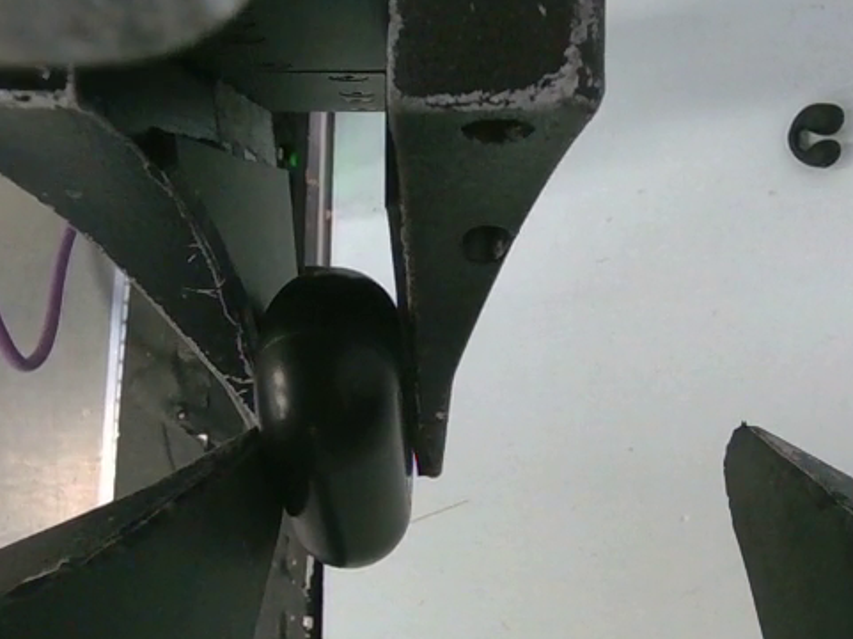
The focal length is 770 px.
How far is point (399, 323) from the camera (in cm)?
13.3
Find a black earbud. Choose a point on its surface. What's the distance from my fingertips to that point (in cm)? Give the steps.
Where the fingertips would meet: at (507, 442), depth: about 14.9 cm
Black earbud: at (820, 119), depth: about 32.3 cm
Ahead = object depth - fingertip depth = 32.3 - 14.9 = 17.4 cm
Right of the fingertips: about 13.2 cm
Down from the fingertips: about -11.7 cm
Straight-line distance = sqrt(ahead^2 + right^2 + down^2) = sqrt(17.4^2 + 13.2^2 + (-11.7)^2) = 24.8 cm
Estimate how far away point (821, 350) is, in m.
0.321
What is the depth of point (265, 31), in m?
0.093
